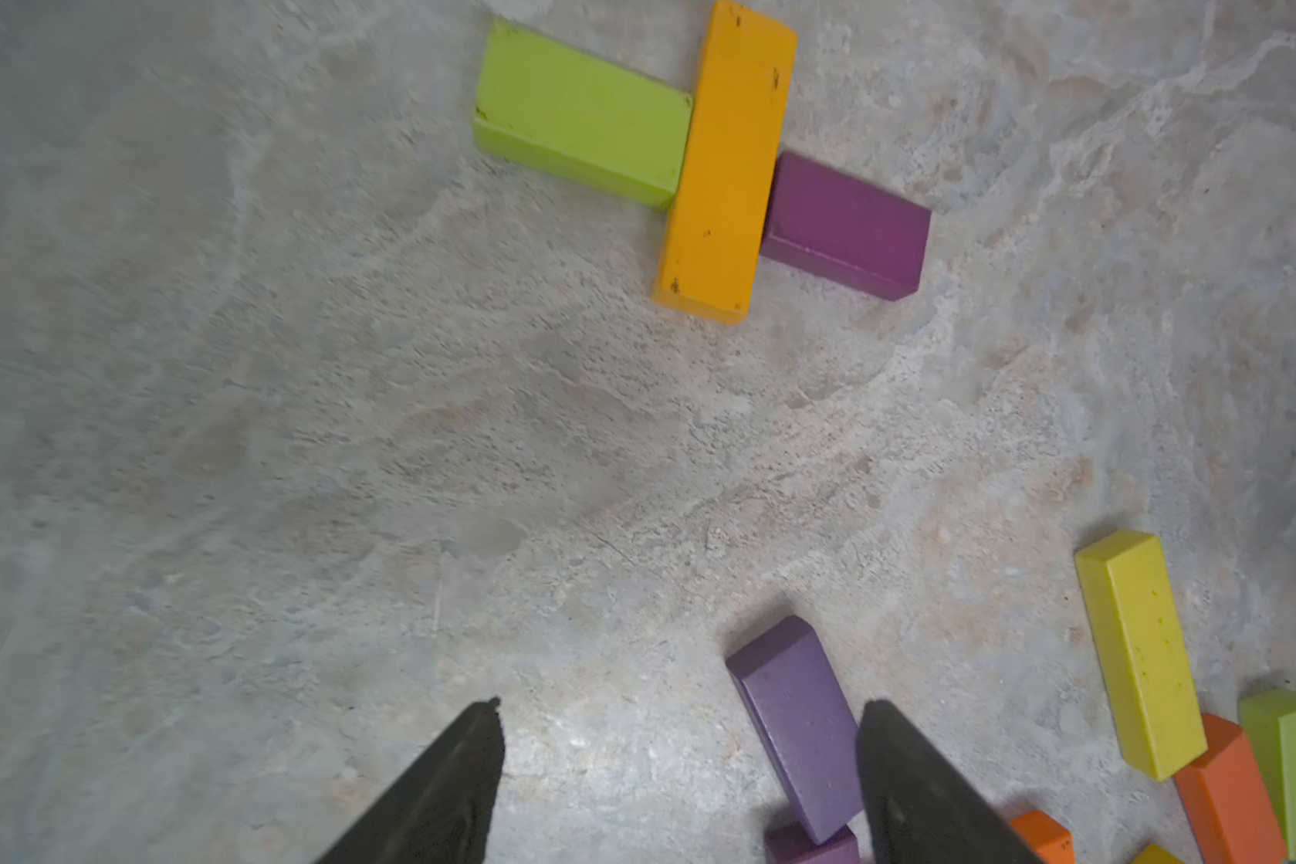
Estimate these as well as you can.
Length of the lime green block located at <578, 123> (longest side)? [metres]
0.059 m

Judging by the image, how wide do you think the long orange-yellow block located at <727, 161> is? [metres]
0.029 m

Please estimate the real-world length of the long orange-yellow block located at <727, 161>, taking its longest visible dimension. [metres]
0.092 m

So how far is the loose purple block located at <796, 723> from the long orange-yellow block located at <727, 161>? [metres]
0.165 m

